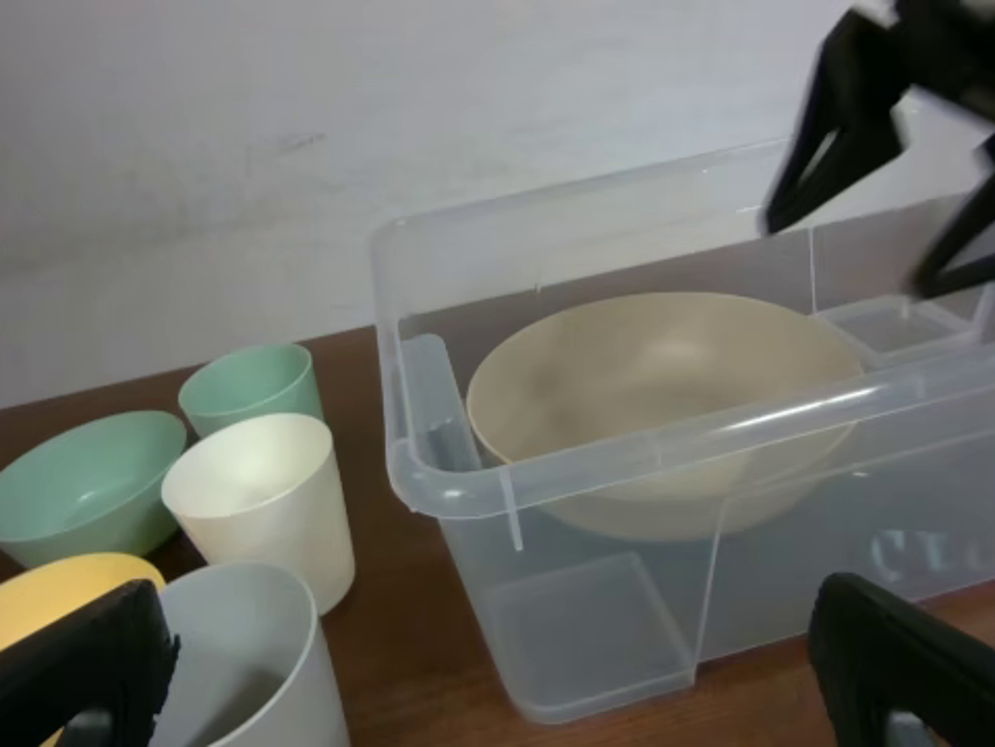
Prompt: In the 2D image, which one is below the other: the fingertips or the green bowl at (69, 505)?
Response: The fingertips

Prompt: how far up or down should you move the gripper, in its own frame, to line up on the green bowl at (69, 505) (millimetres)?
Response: 195 millimetres down

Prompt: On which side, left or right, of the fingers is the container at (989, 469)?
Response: Right

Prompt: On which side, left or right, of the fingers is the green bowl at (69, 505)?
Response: Left

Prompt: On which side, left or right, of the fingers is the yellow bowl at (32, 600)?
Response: Left

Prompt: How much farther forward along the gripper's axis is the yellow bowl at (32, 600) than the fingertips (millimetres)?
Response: 164 millimetres

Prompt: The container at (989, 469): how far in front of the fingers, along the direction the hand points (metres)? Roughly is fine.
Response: 0.12 metres

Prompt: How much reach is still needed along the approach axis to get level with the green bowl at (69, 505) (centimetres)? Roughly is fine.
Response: 28 centimetres

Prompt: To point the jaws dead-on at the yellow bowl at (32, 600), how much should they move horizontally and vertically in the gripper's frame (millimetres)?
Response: 219 millimetres left, then 161 millimetres down

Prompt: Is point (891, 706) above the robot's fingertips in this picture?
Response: No

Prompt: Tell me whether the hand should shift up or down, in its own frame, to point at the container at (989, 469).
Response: Down

